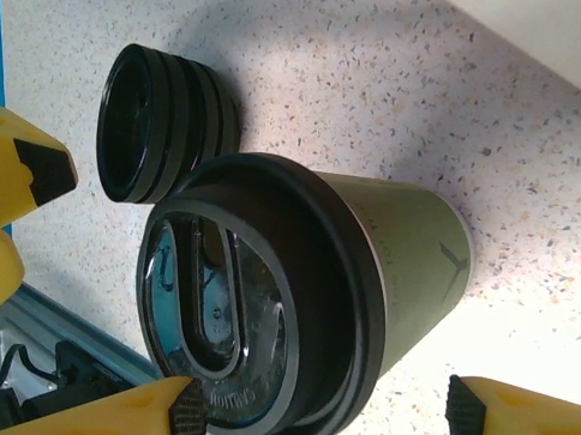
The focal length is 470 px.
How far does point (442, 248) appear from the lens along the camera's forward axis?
16.2 cm

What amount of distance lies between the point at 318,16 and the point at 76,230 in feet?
1.089

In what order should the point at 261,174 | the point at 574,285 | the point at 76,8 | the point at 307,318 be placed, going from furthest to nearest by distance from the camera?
the point at 76,8 > the point at 574,285 > the point at 261,174 > the point at 307,318

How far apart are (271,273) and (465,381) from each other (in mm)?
48

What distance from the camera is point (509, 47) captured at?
0.183 metres

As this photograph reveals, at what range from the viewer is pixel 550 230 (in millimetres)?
178

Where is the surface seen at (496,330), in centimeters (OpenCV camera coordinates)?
(8.9, 4.9, 19.6)

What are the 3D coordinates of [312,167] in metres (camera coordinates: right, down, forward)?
(0.012, -0.027, 0.257)

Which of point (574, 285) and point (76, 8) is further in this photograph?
point (76, 8)

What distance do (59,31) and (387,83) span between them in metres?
0.362

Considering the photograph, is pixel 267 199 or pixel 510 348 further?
pixel 510 348

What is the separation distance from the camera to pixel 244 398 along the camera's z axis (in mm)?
123

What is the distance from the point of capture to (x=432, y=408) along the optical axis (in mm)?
219

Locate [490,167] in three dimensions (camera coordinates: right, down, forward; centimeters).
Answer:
(8.4, -2.1, 19.2)

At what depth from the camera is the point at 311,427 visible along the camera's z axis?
121 millimetres

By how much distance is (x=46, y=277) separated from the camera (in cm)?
52.5

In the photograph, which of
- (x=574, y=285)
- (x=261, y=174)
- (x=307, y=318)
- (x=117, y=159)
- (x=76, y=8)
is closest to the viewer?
(x=307, y=318)

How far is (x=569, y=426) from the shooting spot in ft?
0.220

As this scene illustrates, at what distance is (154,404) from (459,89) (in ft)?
0.575

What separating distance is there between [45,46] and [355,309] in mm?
481

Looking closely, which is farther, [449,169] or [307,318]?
[449,169]

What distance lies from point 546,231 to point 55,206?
46.2cm

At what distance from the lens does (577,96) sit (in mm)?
168
